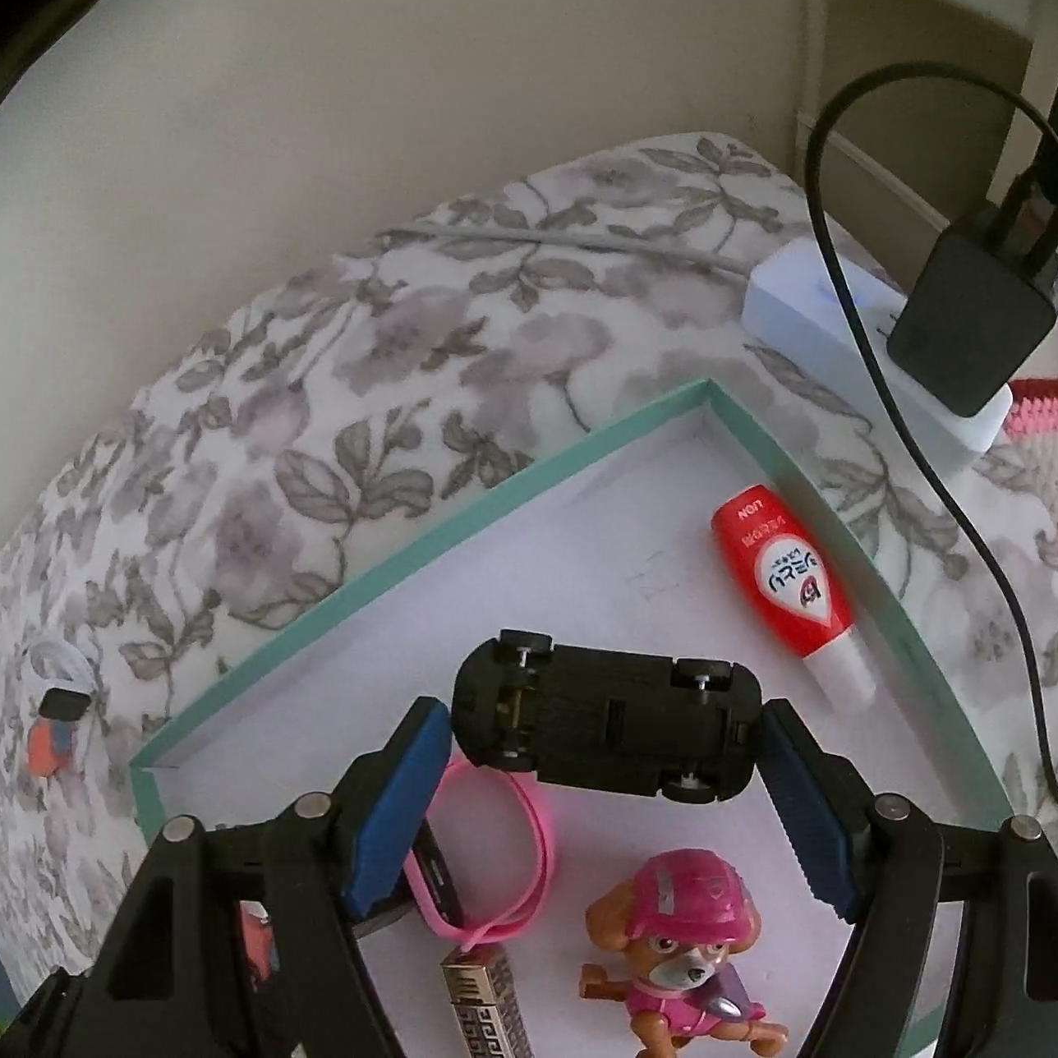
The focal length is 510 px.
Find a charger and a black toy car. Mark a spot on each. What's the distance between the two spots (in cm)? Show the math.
Charger: at (974, 319), depth ≈ 10.5 cm
Black toy car: at (604, 722), depth ≈ 10.2 cm
Difference in the image plane ≈ 15.3 cm
Depth difference = 10.5 - 10.2 = 0.3 cm
Straight-line distance = √(difference in the image plane² + depth difference²) = √(15.3² + 0.3²) = 15.3 cm
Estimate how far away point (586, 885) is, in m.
0.135
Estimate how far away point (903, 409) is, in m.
0.152
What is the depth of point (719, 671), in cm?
10.4
